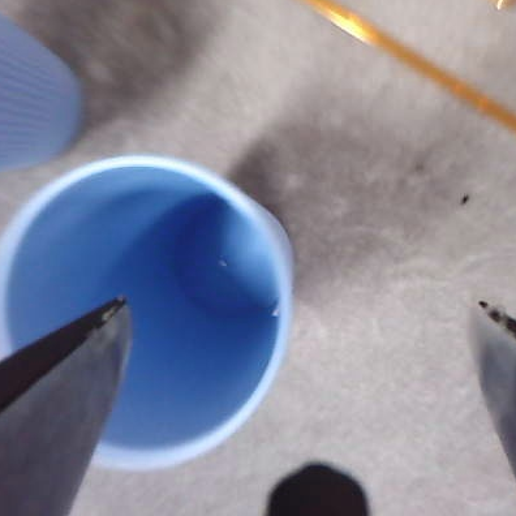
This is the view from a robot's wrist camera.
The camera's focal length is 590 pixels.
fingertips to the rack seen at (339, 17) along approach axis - 16 cm
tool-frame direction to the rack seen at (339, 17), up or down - Up
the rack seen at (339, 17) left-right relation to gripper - Right
